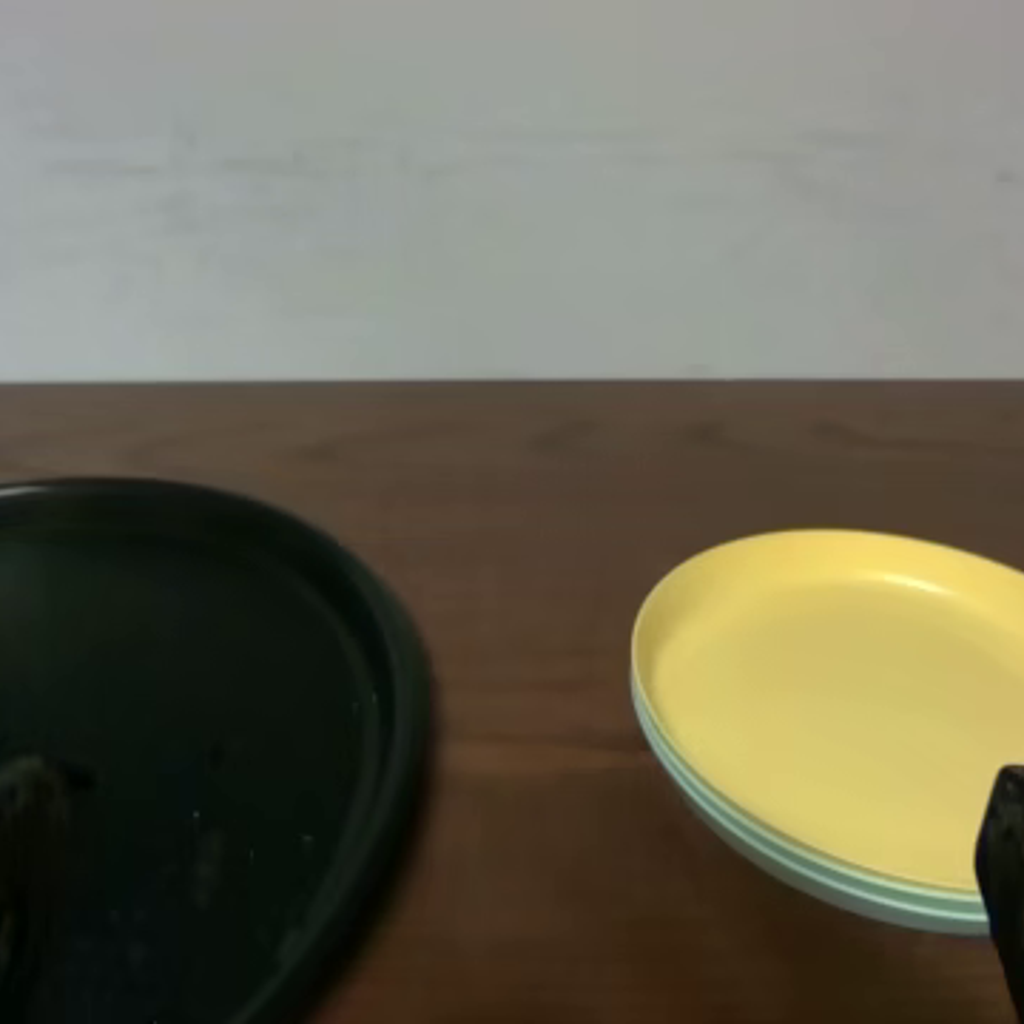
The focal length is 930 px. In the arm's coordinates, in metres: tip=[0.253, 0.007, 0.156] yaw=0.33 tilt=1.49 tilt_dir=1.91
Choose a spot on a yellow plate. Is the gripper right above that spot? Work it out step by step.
Yellow plate: at (866, 667)
Spot straight below the gripper: below the picture
Gap right in the picture ≈ 0.125 m
Gap up in the picture ≈ 0.215 m
Picture right, in the arm's axes = (cos(yaw), sin(yaw)) = (cos(0.33), sin(0.33)) = (0.946, 0.324)
Picture up, in the arm's axes = (-sin(yaw), cos(yaw)) = (-0.324, 0.946)
Move = gap right × picture right + gap up × picture up = 0.125 × (0.946, 0.324) + 0.215 × (-0.324, 0.946) = (0.049, 0.244) m
Target = tip + move = (0.253, 0.007) + (0.049, 0.244) = (0.302, 0.251) m
Length of the move = √(0.049² + 0.244²) = 0.249 m
Lined up (within 0.02 m)? 0.249 ≥ 0.02, so no
